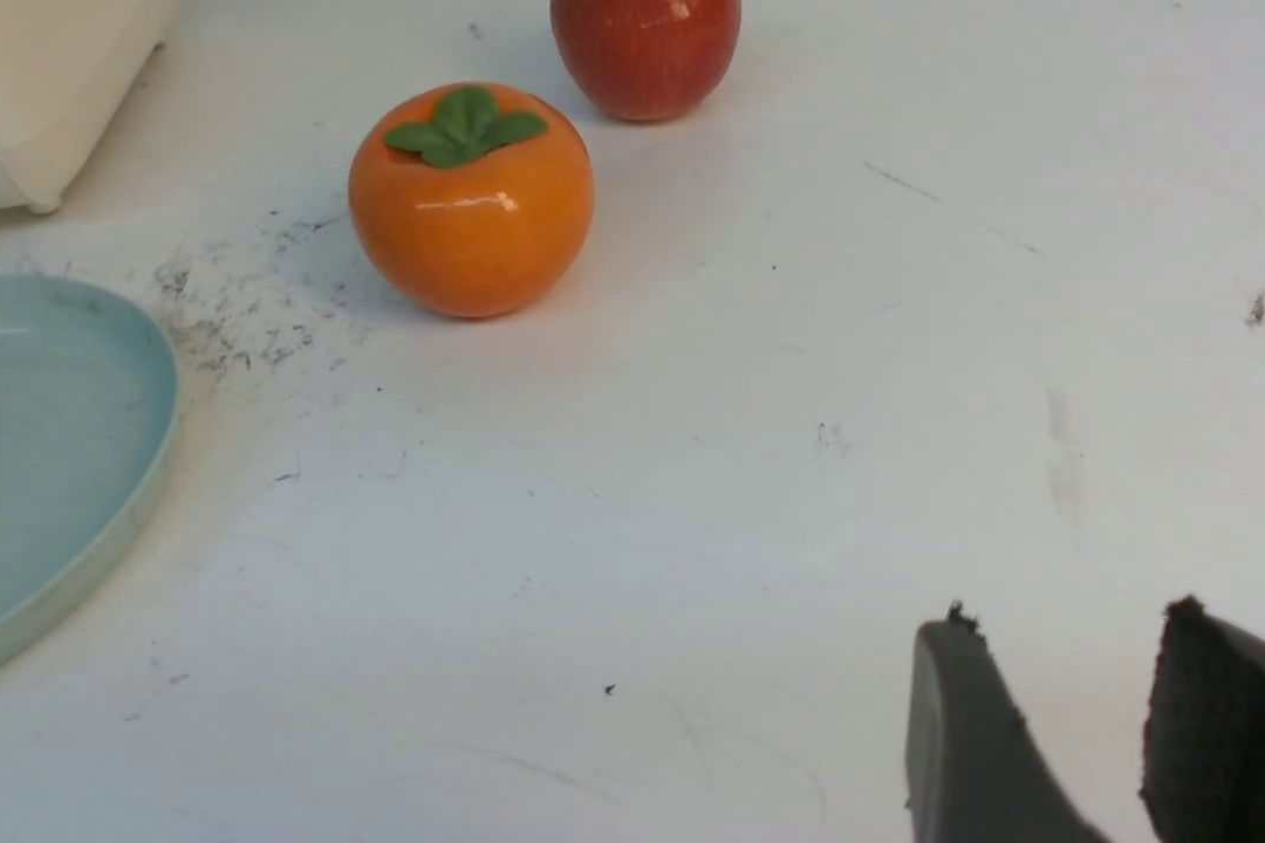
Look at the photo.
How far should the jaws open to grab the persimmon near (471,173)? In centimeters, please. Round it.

Approximately 8 centimeters.

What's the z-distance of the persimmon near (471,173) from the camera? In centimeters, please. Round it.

Approximately 34 centimeters.

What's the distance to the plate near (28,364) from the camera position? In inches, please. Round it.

Approximately 14 inches.

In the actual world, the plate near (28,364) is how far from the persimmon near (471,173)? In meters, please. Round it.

Approximately 0.17 meters.

